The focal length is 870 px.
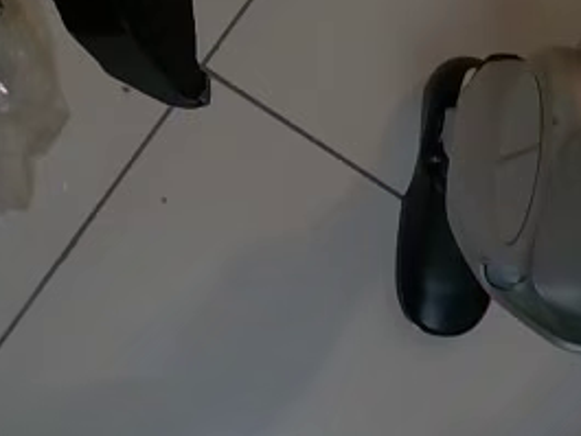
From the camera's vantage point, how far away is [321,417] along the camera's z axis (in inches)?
22.44

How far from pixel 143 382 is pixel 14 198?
0.146 m

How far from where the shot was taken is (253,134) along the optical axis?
23.22 inches

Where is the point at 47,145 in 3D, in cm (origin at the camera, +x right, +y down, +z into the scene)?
(-15.8, -4.7, 58.5)

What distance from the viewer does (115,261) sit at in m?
0.581

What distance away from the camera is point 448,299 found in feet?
1.818

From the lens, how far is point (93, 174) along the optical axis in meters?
0.585

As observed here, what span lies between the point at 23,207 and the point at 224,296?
14.3 cm

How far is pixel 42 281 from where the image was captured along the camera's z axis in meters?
0.580

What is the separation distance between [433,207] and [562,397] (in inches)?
6.13

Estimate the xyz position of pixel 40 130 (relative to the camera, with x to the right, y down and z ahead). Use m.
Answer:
(-0.162, -0.057, 0.582)

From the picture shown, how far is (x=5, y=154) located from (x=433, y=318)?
295 mm

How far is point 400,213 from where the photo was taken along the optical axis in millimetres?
584

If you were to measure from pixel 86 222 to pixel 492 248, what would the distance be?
320mm

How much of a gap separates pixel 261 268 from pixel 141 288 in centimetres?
7.9

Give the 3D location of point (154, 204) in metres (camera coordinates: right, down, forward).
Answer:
(-0.089, -0.008, 0.585)

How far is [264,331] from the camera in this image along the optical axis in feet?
1.893

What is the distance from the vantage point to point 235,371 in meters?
0.575
